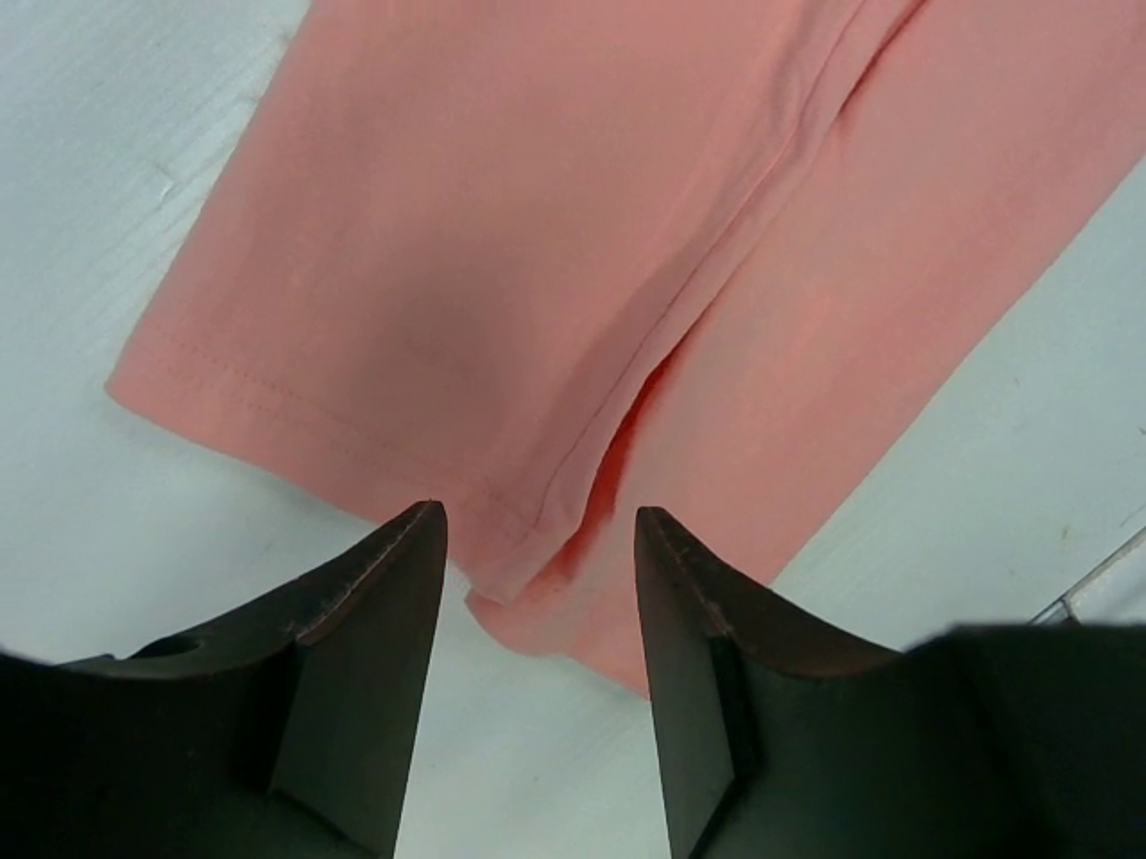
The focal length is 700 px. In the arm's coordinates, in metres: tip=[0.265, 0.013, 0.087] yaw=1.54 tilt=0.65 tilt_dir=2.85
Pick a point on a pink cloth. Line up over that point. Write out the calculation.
Pink cloth: at (478, 213)
Spot straight below the gripper: (504, 439)
Offset right in the image: about -0.006 m
Offset up in the image: about 0.066 m
Image right, in the arm's axes = (cos(yaw), sin(yaw)) = (cos(1.54), sin(1.54)) = (0.031, 1.000)
Image up, in the arm's axes = (-sin(yaw), cos(yaw)) = (-1.000, 0.031)
Move = offset right * image right + offset up * image up = -0.006 * (0.031, 1.000) + 0.066 * (-1.000, 0.031) = (-0.066, -0.004) m
Target = tip + move = (0.265, 0.013) + (-0.066, -0.004) = (0.199, 0.009) m
Length of the move = sqrt((-0.066)^2 + (-0.004)^2) = 0.066 m
Lined up to begin with (within 0.02 m)? 0.066 >= 0.02, so no
